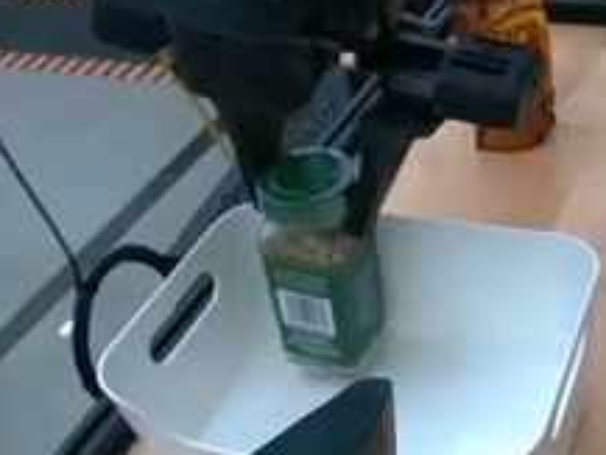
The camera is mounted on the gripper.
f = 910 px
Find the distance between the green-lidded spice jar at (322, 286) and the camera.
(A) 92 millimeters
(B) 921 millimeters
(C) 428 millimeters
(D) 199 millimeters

C

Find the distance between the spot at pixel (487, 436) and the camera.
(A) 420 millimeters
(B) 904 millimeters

A

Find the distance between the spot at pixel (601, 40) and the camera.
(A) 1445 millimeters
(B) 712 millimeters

B

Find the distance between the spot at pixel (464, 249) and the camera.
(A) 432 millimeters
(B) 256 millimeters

A

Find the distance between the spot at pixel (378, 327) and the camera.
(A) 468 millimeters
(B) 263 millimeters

A

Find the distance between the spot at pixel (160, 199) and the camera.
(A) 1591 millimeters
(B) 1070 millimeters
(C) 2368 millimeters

C

